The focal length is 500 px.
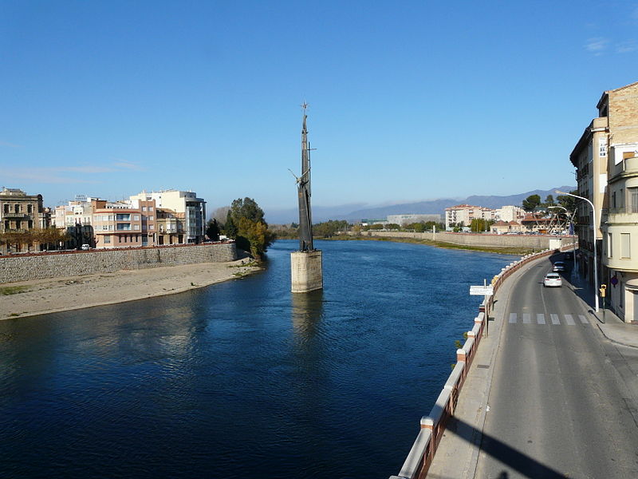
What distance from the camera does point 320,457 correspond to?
1886 centimetres

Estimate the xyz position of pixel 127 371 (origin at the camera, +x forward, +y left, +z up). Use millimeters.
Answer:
(30109, 11407, -7883)

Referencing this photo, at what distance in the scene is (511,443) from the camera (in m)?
13.9

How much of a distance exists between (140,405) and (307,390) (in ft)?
27.0

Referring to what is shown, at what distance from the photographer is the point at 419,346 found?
33.6m

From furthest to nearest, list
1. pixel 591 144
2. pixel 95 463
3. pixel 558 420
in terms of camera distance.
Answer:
pixel 591 144, pixel 95 463, pixel 558 420

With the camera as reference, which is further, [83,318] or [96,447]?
[83,318]

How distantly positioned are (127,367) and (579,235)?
54025 millimetres

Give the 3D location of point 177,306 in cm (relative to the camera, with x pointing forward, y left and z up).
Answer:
(5359, 1505, -708)

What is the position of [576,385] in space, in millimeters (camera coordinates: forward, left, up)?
(18781, -9582, -5452)

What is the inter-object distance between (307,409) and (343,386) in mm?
3591

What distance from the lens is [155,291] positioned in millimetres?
62844

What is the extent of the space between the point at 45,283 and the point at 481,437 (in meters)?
64.4

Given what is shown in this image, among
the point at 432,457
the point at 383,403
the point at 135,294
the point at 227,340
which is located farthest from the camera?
the point at 135,294

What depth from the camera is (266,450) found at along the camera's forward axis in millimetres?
19562

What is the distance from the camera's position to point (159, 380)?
28375 millimetres

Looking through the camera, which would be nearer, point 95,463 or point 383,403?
point 95,463

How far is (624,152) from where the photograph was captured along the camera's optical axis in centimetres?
3644

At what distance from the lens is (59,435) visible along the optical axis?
70.8 feet

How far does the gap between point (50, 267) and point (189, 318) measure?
112 ft

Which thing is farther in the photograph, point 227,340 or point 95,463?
point 227,340

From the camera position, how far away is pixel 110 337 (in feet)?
128

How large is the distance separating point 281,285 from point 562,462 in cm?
5874
